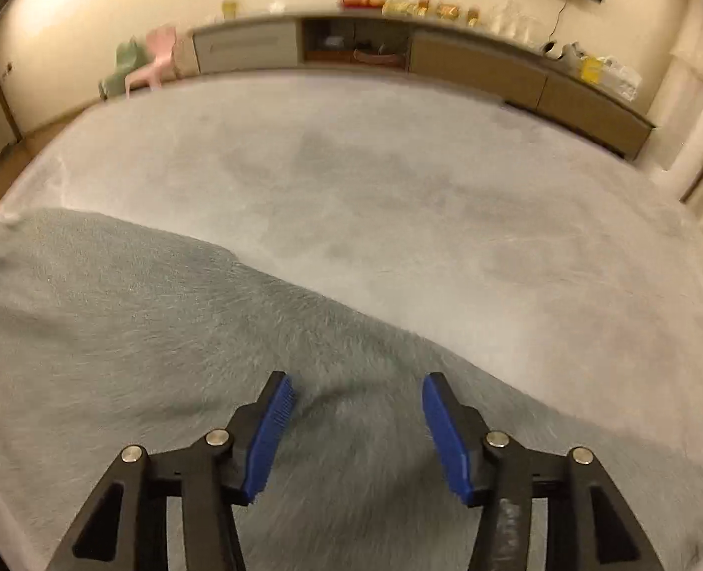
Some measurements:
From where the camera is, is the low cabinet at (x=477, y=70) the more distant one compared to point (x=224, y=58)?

No.

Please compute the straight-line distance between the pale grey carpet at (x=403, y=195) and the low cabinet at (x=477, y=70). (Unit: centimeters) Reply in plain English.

A string stretched from the pale grey carpet at (x=403, y=195) to the low cabinet at (x=477, y=70) would measure 118.9 cm.

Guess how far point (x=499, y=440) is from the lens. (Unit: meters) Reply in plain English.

Relative to the camera, point (x=499, y=440) sits at a depth of 0.073 m.

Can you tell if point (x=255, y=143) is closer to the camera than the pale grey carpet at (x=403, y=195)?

No.

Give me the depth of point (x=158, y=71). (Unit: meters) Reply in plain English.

Relative to the camera, point (x=158, y=71) sits at a depth of 1.167 m.

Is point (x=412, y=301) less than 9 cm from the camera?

No.

